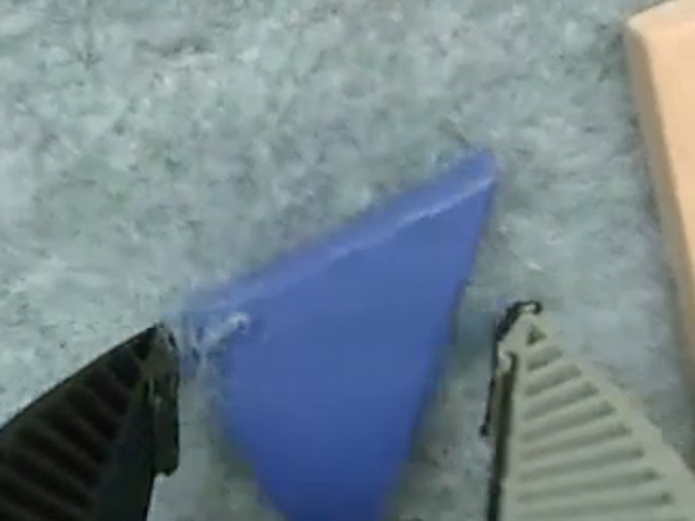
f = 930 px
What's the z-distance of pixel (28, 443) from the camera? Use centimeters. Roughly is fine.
roughly 10 cm

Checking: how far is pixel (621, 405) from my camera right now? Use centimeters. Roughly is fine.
roughly 11 cm

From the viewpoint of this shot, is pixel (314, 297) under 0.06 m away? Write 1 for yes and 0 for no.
0

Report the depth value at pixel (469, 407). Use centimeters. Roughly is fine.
roughly 14 cm

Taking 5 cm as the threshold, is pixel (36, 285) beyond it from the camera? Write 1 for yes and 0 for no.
1

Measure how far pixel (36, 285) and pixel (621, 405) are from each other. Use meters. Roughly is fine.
roughly 0.07 m

